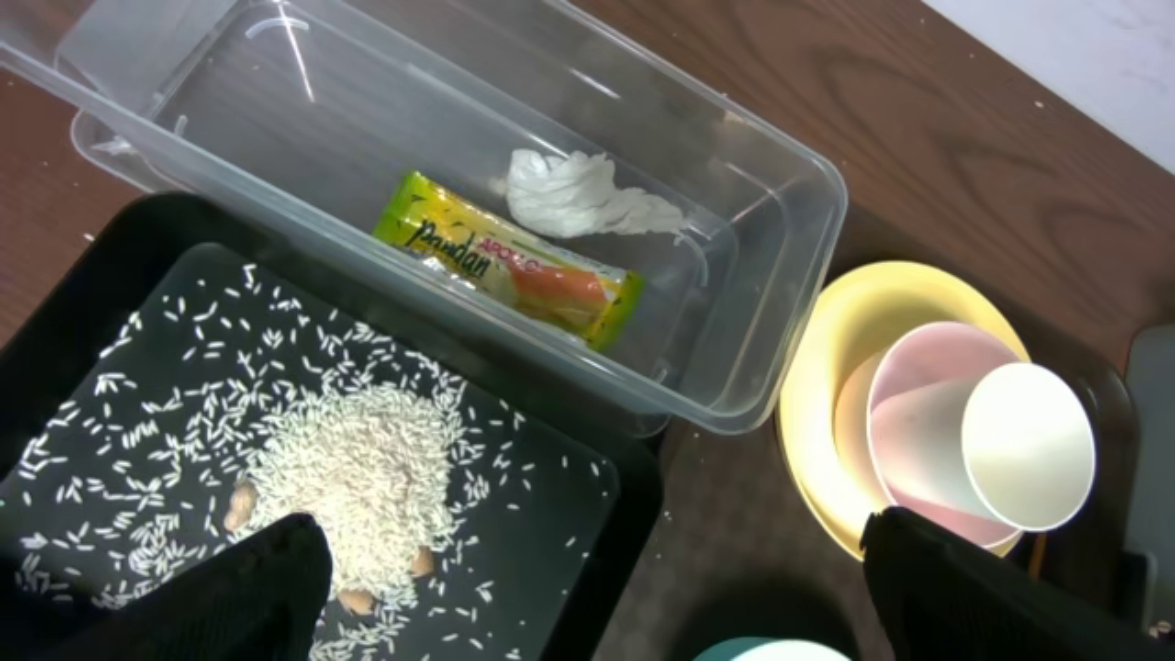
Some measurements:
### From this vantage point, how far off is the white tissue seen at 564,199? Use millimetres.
303 millimetres

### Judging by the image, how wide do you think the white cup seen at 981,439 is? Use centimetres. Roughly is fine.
6 centimetres

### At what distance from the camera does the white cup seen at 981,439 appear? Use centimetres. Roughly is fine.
27 centimetres

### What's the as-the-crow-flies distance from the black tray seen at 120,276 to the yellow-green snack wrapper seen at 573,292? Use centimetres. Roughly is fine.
21 centimetres

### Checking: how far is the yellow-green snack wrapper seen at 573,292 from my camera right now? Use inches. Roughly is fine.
12 inches

